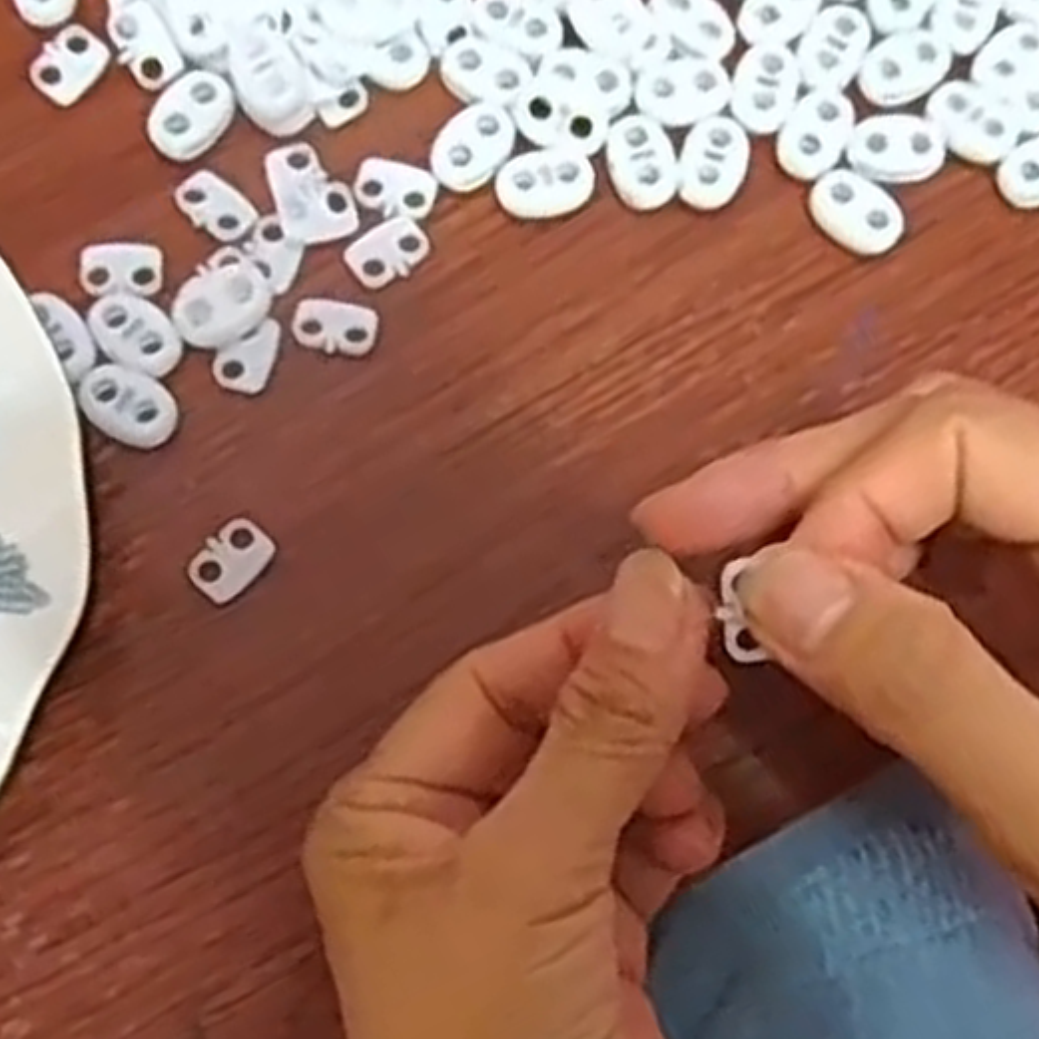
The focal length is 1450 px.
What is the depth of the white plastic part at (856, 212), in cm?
33.7
